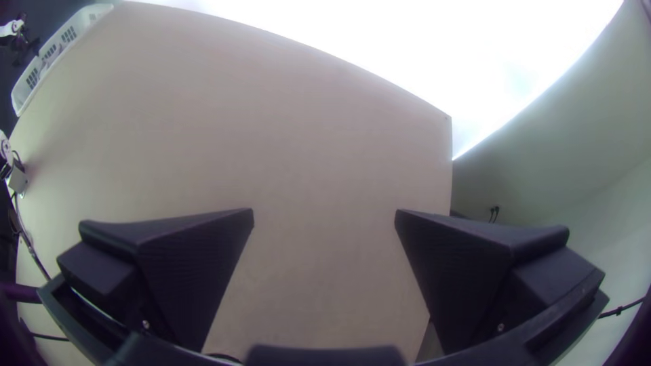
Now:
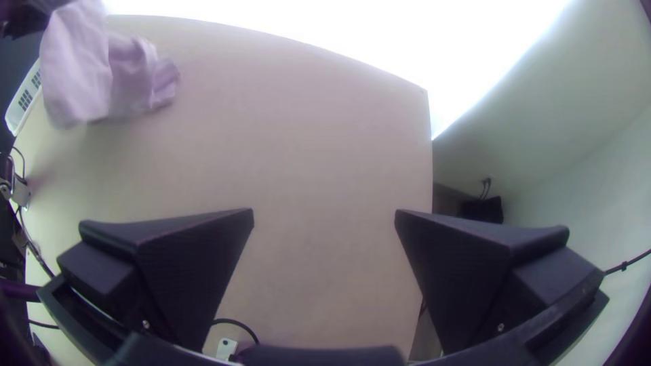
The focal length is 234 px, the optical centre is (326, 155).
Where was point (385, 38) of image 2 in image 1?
[412, 55]
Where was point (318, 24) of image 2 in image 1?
[344, 32]
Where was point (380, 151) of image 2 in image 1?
[399, 180]
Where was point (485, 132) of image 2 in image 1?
[500, 161]
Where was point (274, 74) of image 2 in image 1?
[294, 83]
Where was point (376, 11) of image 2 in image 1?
[406, 25]
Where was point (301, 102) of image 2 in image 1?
[321, 118]
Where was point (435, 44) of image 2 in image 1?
[463, 67]
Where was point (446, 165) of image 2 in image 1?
[457, 190]
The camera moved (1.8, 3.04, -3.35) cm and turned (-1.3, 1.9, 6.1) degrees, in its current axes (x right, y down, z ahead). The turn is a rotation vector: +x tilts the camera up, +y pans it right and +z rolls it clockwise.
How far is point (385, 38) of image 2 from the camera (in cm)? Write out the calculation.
Same point in image 1: (412, 55)
Lens distortion: too large to triangulate
Depth by eye ≈ 68.7 cm
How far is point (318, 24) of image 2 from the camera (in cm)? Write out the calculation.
Same point in image 1: (344, 32)
Lens distortion: too large to triangulate
Depth by eye ≈ 70.4 cm
